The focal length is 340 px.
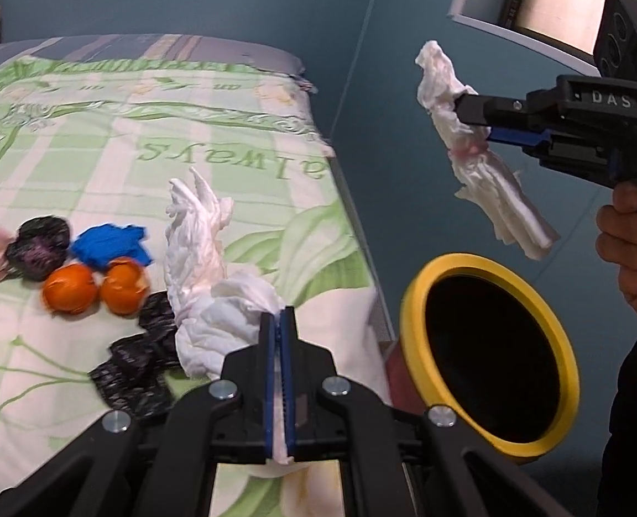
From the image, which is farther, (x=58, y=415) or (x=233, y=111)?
(x=233, y=111)

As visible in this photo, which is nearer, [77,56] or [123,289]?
[123,289]

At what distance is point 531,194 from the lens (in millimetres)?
552

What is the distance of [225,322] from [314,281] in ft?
0.932

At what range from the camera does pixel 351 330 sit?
0.371 meters

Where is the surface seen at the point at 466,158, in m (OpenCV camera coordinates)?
(0.089, -0.057, 0.183)

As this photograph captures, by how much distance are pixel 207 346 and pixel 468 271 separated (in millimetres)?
382

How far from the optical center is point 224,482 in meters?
0.220

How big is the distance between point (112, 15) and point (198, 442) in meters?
1.940

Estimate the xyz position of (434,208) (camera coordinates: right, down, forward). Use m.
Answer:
(0.318, -0.130, 0.878)

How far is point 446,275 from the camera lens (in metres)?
0.404

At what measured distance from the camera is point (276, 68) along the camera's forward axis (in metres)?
1.122

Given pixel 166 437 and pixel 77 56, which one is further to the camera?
pixel 77 56

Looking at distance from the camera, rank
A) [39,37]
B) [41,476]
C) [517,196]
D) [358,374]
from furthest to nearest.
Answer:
[39,37] → [358,374] → [517,196] → [41,476]

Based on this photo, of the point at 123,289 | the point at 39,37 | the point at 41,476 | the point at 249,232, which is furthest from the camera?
the point at 39,37

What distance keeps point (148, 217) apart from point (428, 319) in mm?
396

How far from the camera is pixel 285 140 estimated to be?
64.9 centimetres

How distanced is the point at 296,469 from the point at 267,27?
174.8 cm

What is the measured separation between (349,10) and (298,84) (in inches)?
30.98

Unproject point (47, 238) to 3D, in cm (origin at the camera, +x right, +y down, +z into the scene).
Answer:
(-29.2, -1.7, 28.4)

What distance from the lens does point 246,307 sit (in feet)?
0.422

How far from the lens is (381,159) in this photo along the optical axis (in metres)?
1.219

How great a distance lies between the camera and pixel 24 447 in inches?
6.53
